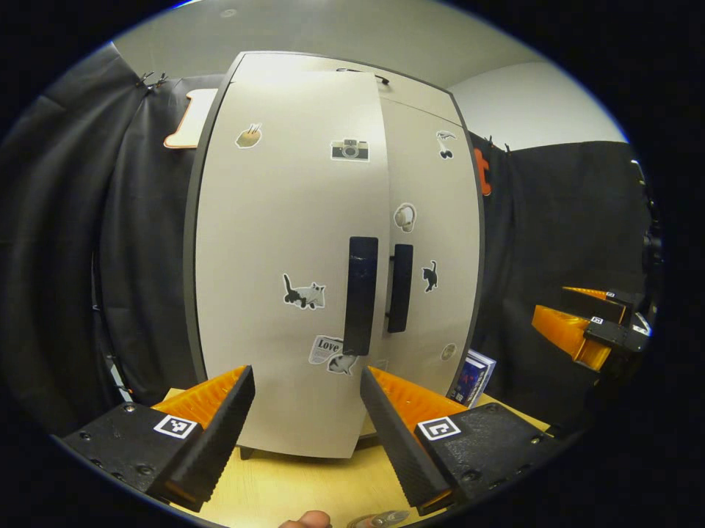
[request] camera-to-spot at pixel (x=177, y=121) minus camera-to-spot at pixel (x=424, y=424) in cm?
[reply] 39.7 centimetres
[request] Tell me which of the spot at pixel (x=150, y=130) and the spot at pixel (x=399, y=391) sits nearer to the lens.
[reply] The spot at pixel (x=399, y=391)
[request] Please report the distance between the lens and the spot at pixel (x=125, y=188). Answer in cm.
[reply] 40.1 centimetres
[request] what is distance of the spot at pixel (x=170, y=168) to the camera
Answer in cm.
[reply] 48.4 centimetres
